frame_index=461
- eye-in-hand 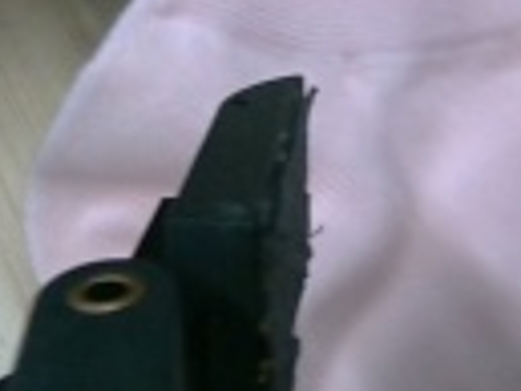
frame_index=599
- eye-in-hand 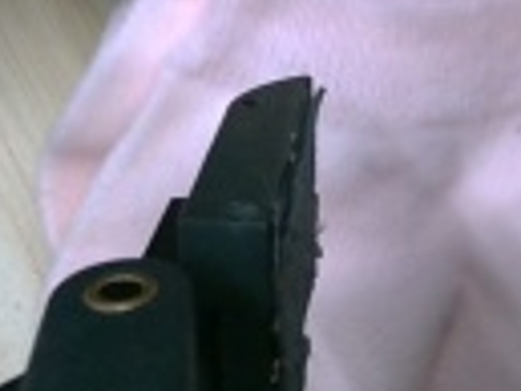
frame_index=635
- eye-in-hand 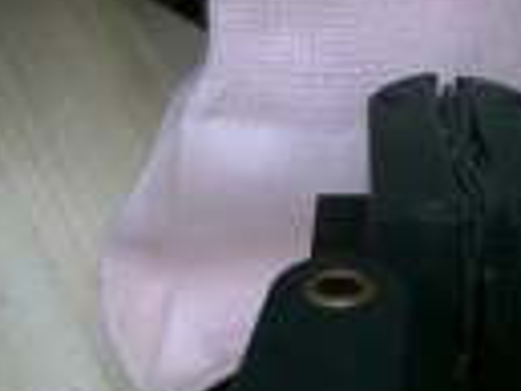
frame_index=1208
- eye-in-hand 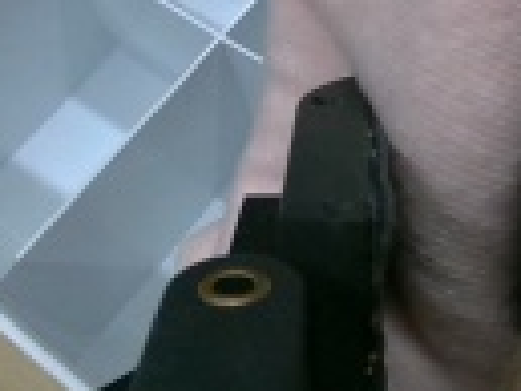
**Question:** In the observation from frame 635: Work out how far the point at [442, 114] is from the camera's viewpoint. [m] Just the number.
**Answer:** 0.091

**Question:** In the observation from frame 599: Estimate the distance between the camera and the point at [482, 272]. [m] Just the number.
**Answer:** 0.129

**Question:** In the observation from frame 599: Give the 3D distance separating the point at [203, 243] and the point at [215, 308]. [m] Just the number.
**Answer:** 0.006

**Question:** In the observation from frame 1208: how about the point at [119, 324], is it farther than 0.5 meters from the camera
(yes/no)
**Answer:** no

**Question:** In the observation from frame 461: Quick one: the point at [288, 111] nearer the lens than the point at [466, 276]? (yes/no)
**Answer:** yes

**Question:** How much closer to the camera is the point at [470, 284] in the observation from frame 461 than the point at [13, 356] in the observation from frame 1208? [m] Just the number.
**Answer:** 0.116

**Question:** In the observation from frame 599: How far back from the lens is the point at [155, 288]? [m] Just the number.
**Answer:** 0.071

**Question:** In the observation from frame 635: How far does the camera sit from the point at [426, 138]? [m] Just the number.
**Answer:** 0.082

